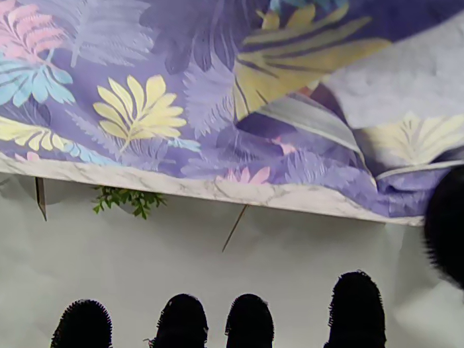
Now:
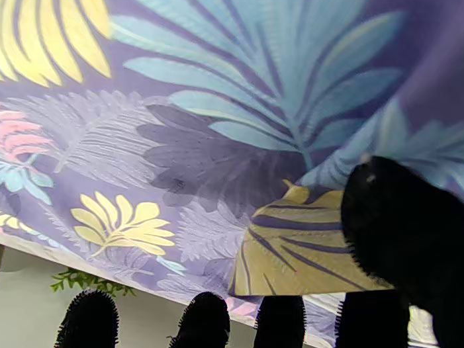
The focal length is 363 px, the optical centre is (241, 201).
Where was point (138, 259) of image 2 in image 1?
[160, 149]
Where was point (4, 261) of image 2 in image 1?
[46, 195]
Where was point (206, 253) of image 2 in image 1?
[215, 123]
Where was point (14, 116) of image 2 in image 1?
[28, 11]
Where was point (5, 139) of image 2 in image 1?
[25, 39]
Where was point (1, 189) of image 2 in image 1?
[31, 101]
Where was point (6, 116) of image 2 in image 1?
[21, 14]
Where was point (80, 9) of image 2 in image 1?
out of view
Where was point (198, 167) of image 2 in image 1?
[185, 20]
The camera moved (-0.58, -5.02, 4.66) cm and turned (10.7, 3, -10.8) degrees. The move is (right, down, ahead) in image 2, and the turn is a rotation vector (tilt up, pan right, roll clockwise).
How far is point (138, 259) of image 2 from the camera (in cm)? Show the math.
Same point in image 1: (160, 149)
Lens distortion: small
With the camera's turn undone = (160, 149) rotated by (-10.7, -3, 10.8) degrees = (146, 201)
Parallax in y = 201 − 259 = -58 px
Pixels from centre = 201 − 201 = 0 px
Depth = (focal length × move down − pixels from centre × move ahead) ÷ parallax = (363 × (-5.02) − 0 × 4.66) ÷ (-58) = (-1822.26 − 0) ÷ (-58) = -1822.26 ÷ (-58) = 31.4 cm
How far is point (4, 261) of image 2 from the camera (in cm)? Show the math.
Same point in image 1: (46, 195)
Lens distortion: small
With the camera's turn undone = (46, 195) rotated by (-10.7, -3, 10.8) degrees = (18, 224)
Parallax in y = 224 − 261 = -37 px
Pixels from centre = 224 − 201 = 23 px
Depth = (focal length × move down − pixels from centre × move ahead) ÷ parallax = (363 × (-5.02) − 23 × 4.66) ÷ (-37) = (-1822.26 − 107.18) ÷ (-37) = -1929.44 ÷ (-37) = 52.1 cm
